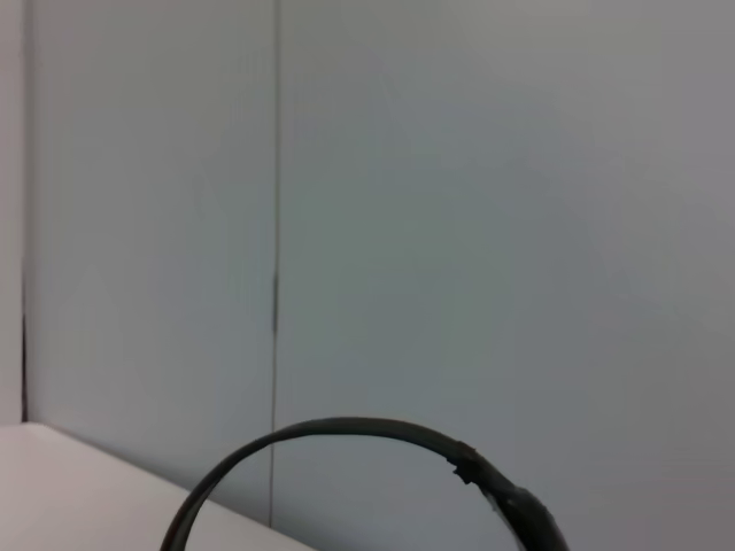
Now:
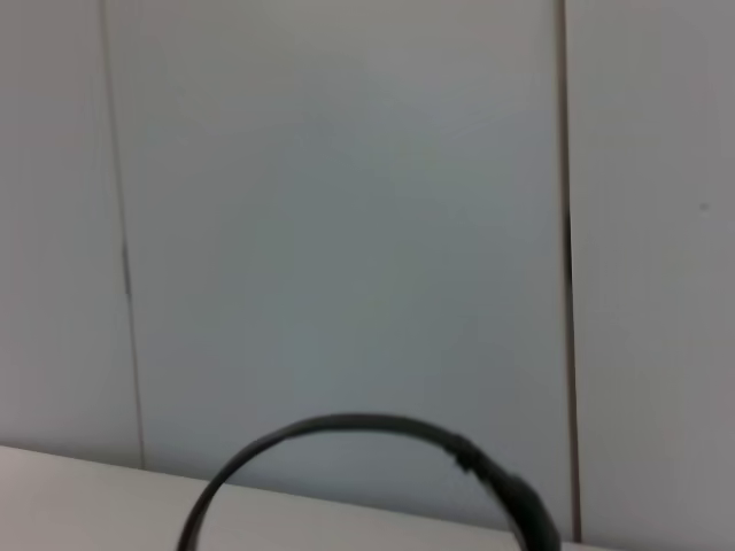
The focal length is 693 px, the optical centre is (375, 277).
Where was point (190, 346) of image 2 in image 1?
[333, 401]
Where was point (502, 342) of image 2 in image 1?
out of view
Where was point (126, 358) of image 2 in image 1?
[264, 400]
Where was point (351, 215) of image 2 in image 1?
[552, 281]
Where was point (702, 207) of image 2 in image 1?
out of view
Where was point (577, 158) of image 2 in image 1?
out of view
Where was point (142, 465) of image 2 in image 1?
[269, 522]
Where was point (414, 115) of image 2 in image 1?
[659, 162]
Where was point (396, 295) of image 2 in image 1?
[603, 395]
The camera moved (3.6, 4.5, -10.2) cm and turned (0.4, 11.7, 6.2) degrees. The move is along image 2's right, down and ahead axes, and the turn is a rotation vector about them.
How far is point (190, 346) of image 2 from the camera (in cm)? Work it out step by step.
Match in image 1: (333, 401)
Lens distortion: small
With the camera's turn undone = (333, 401) rotated by (-0.4, -11.7, -6.2) degrees = (202, 422)
Disparity in y = 422 - 346 = 76 px
Pixels from centre = 422 - 277 = 145 px
Depth = (focal length * move down - pixels from centre * move ahead) / disparity = (693 * 4.5 - 145 * (-10.2)) / 76 = (3118.5 - (-1479)) / 76 = 4597.5 / 76 = 60.5 cm
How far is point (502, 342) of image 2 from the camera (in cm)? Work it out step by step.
Match in image 1: out of view, so can't triangulate
Depth: about 47.0 cm
